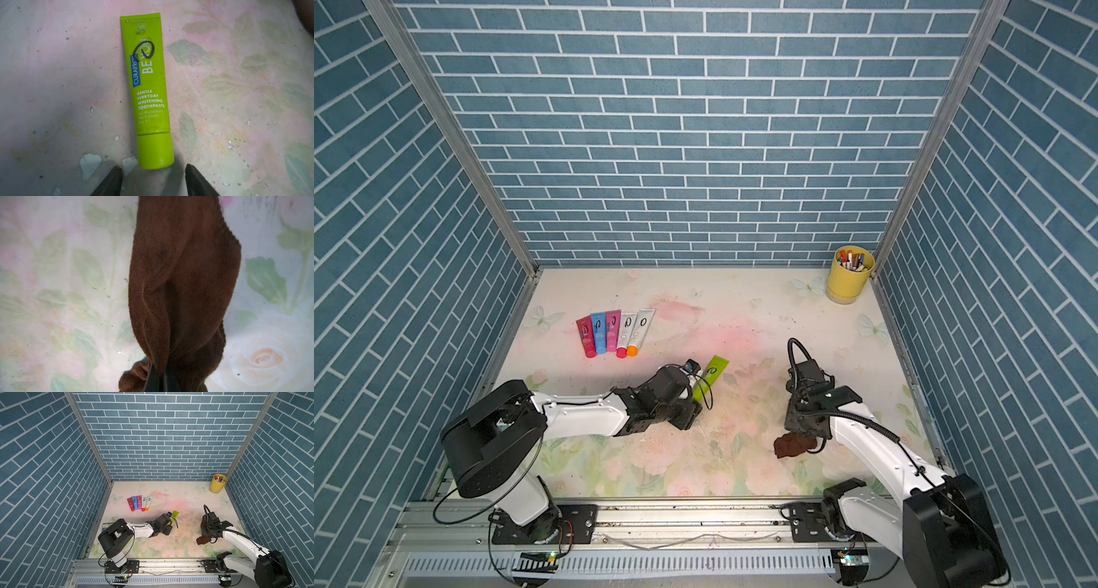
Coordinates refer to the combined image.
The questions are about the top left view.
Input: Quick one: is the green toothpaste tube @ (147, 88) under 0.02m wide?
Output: no
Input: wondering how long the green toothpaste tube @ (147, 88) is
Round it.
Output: About 13cm, I think.
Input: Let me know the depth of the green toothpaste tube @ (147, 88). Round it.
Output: Roughly 9cm from the viewpoint.
